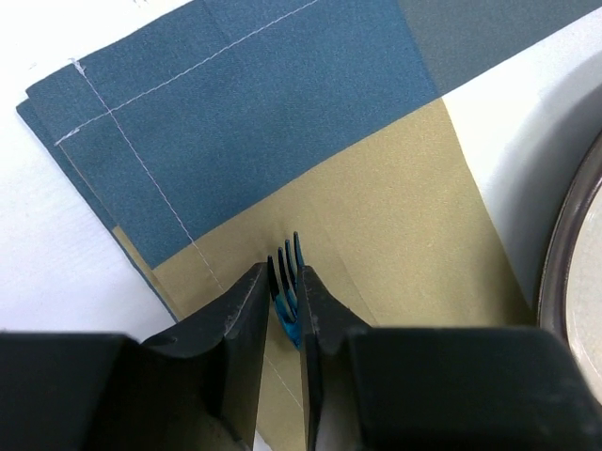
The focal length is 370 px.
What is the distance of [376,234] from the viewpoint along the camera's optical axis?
0.163 meters

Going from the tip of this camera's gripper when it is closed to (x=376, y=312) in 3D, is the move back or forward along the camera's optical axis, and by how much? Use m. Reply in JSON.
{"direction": "forward", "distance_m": 0.019}

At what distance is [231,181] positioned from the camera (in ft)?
0.493

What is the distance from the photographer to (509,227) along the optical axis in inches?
6.78

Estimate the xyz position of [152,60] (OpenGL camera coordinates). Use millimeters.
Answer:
(-55, 66, -140)

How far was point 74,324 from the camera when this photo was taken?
0.496 feet

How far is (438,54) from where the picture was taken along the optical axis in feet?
0.511

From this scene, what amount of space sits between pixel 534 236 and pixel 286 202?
0.398 feet

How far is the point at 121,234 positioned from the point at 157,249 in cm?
1.5

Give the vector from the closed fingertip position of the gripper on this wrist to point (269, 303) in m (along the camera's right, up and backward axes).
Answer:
(-0.006, -0.014, -0.006)

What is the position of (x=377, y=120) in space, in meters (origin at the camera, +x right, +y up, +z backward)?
(0.034, 0.047, -0.156)

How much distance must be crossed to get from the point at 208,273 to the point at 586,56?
19.6 cm

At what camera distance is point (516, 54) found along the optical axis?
0.161 metres

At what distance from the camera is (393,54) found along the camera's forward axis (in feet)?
0.502

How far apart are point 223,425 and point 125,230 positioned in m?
0.099

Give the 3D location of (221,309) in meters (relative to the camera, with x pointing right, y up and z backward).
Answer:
(-0.020, -0.020, -0.096)

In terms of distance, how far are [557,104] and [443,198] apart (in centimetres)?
6.9

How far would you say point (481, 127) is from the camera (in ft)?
0.536

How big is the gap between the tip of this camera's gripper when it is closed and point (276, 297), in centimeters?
1.1

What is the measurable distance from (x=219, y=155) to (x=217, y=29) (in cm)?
4.8

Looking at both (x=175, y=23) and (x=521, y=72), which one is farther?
(x=521, y=72)

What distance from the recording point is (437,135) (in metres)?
0.161

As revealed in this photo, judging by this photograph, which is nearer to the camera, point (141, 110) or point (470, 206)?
point (141, 110)

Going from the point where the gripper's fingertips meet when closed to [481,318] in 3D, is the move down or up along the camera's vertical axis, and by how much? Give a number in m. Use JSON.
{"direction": "down", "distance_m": 0.026}

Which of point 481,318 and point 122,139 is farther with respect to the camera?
point 481,318
